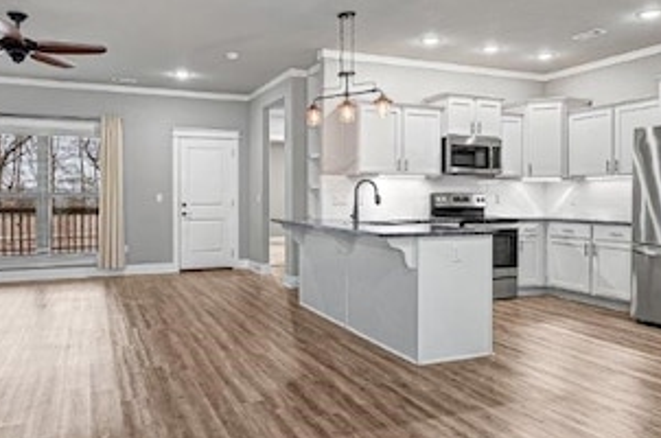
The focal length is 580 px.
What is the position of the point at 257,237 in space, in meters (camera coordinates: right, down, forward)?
(-1.19, 0.29, 9.39)

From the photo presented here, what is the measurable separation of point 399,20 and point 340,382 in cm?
336

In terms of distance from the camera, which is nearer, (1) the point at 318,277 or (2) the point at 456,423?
(2) the point at 456,423

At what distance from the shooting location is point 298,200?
764 centimetres

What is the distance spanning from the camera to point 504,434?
9.72ft

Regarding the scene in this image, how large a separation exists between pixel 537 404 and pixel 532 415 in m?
0.18

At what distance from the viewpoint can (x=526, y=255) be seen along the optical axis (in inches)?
272

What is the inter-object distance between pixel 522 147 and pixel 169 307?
4.67m

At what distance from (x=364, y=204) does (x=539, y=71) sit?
2.99 m

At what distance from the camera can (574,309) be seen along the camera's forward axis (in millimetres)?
6110

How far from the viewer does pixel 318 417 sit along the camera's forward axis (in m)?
3.21

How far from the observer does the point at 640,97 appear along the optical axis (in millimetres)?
6426

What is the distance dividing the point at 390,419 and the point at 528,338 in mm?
2176

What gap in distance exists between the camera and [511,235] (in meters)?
6.66

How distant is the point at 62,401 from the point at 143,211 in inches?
230

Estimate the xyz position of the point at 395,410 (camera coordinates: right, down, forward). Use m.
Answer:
(0.37, 1.08, 3.31)

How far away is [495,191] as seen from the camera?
7.52m

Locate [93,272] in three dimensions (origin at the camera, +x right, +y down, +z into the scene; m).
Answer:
(-3.56, 0.79, 8.73)

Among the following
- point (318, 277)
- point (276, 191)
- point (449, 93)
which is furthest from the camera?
point (276, 191)

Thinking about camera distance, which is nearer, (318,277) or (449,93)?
(318,277)

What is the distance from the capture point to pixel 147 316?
19.3 feet

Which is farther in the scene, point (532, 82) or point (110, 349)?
point (532, 82)

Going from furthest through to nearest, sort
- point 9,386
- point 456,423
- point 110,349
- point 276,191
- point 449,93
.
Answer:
point 276,191, point 449,93, point 110,349, point 9,386, point 456,423
